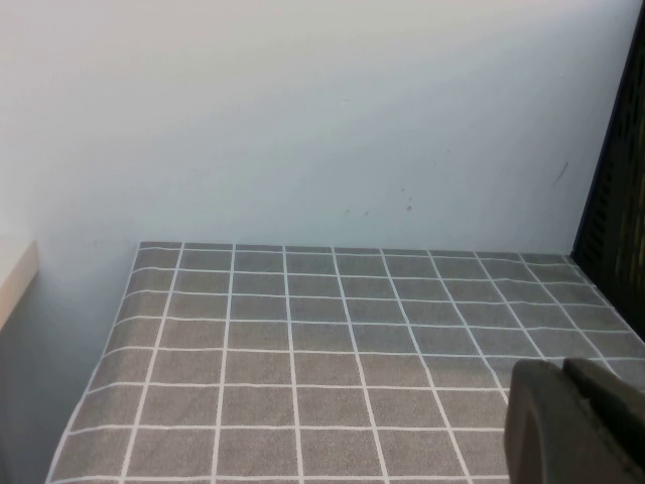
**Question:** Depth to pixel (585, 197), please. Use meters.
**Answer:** 0.594

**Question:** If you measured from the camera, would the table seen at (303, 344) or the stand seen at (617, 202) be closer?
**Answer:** table

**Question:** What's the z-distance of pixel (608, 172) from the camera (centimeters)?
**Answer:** 55.8

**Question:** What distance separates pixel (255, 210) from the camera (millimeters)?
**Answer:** 558

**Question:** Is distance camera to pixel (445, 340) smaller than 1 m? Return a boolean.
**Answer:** true

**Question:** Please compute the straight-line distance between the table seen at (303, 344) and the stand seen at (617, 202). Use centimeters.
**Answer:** 31.2

